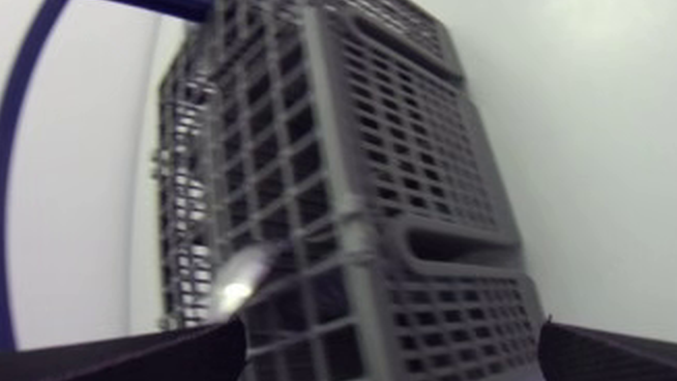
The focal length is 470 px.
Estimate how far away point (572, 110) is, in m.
0.212
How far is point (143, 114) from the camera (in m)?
0.678
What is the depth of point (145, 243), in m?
0.572
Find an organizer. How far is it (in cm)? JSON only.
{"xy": [431, 313], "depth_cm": 14.3}
